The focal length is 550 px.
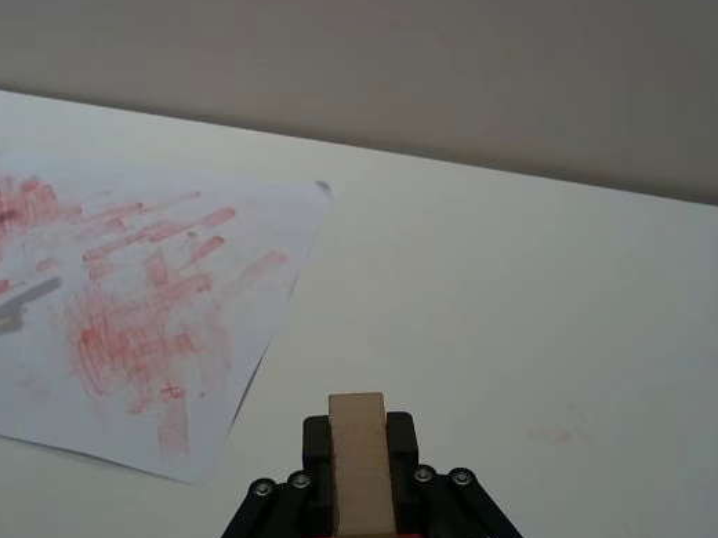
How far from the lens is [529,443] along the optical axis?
238 millimetres

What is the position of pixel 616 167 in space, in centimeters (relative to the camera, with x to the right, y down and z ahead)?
(15.6, -6.2, 33.4)

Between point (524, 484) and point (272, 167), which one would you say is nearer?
point (524, 484)

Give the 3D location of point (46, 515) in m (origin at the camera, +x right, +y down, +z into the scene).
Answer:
(-0.136, 0.107, 0.227)

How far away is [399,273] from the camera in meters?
0.303

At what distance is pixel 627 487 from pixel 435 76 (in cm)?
24.7

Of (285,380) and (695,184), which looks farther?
(695,184)

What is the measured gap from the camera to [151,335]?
0.943ft

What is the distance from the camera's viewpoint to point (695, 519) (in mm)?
214

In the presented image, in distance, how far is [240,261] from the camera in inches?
12.52

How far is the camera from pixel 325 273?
0.307m

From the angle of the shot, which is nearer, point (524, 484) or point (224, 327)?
point (524, 484)

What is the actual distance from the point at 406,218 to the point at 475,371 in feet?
0.354

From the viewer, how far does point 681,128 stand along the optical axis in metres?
0.304

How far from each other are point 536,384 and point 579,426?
0.026 meters

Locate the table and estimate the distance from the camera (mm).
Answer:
[566, 436], 239 mm

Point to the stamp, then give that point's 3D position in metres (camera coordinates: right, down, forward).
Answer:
(358, 464), at (0.000, 0.055, 0.151)

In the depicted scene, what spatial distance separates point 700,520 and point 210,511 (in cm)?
20.0

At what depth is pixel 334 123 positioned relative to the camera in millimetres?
392
